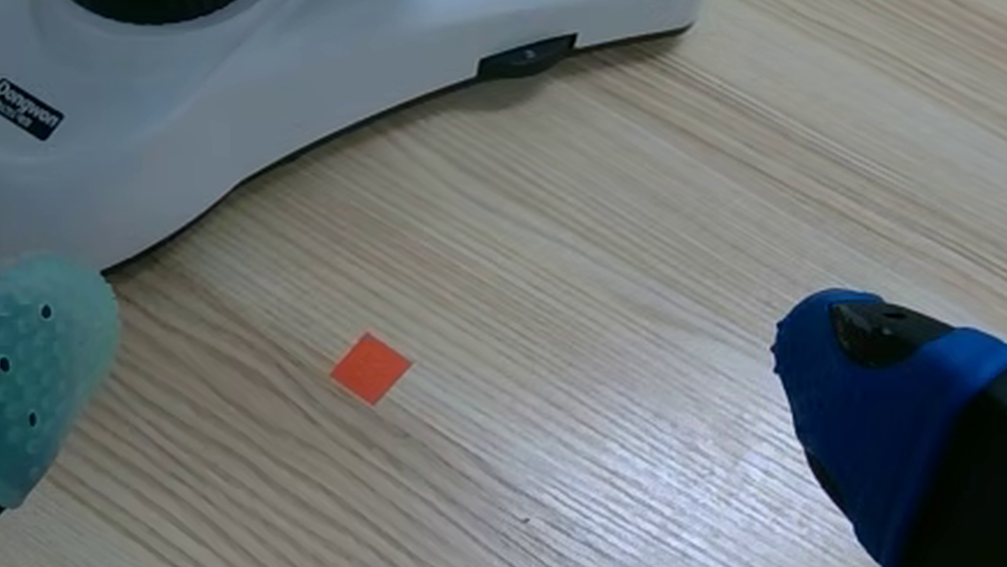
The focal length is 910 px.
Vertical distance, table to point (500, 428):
0.0 inches
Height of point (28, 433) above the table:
6.9 inches
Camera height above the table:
10.9 inches
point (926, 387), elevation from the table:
7.9 inches
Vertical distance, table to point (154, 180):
1.7 inches
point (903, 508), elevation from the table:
7.5 inches
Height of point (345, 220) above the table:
0.0 inches
